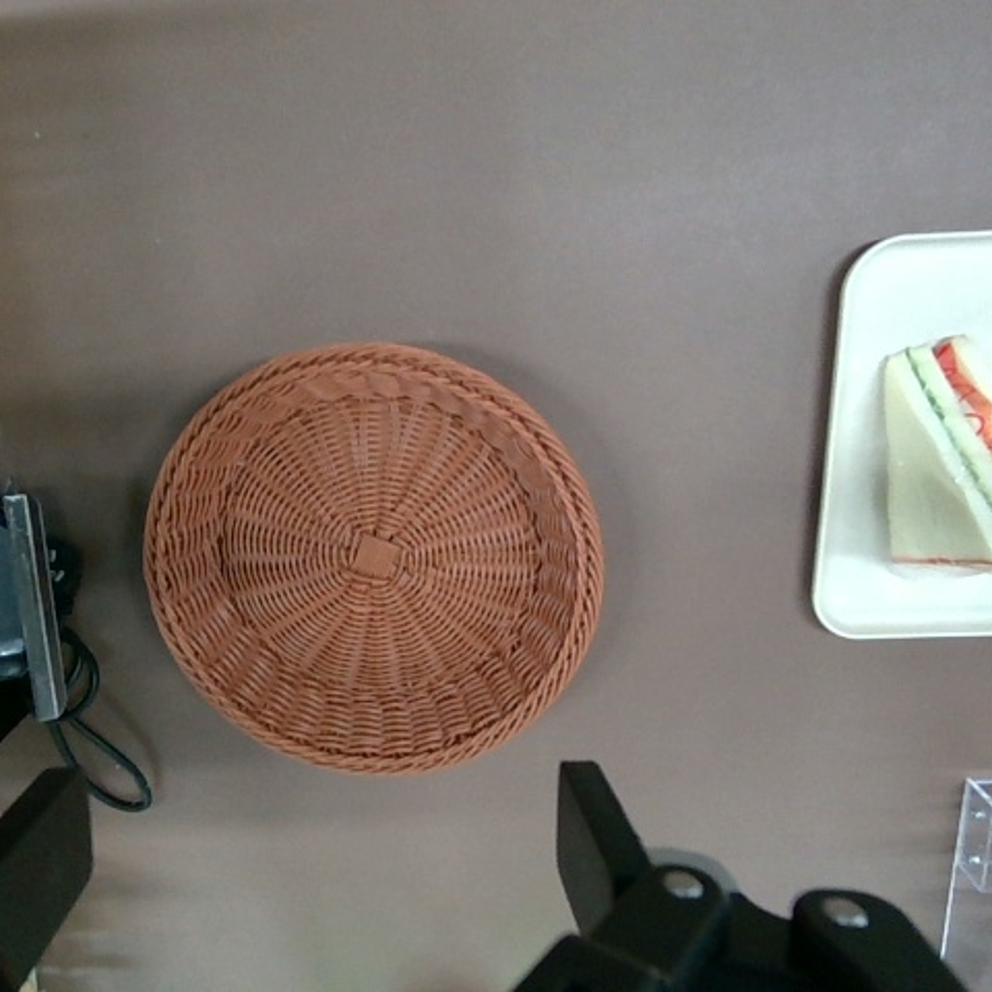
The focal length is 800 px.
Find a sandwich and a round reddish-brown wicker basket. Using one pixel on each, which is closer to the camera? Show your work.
Sandwich: pixel (968, 505), depth: about 44.5 cm
Round reddish-brown wicker basket: pixel (375, 542), depth: about 54.9 cm
Compare the depths: 44.5 < 54.9
Closer to the camera: sandwich
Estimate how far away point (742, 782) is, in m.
0.60
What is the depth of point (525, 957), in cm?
66.9
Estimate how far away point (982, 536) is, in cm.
43.6
